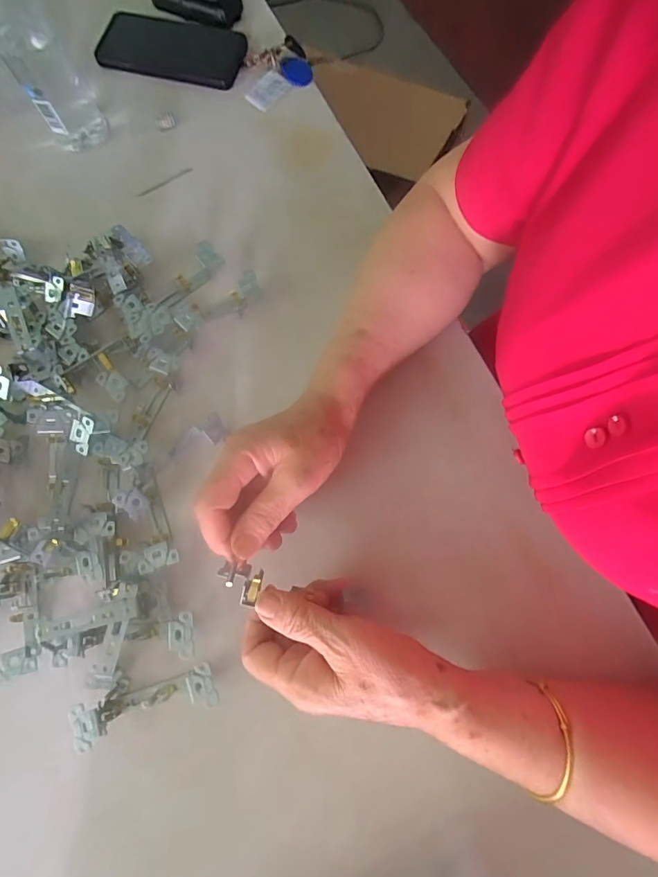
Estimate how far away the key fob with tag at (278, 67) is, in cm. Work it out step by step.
Edge pixels: (245, 98), (308, 61)
Real span: about 8.3 cm
Apparent span = sqrt((308 - 245)^2 + (98 - 61)^2) = 73 px
Focal length: about 420 px
Distance = focal length * real span / apparent span = 420 * 8.3 / 73 = 47.8 cm
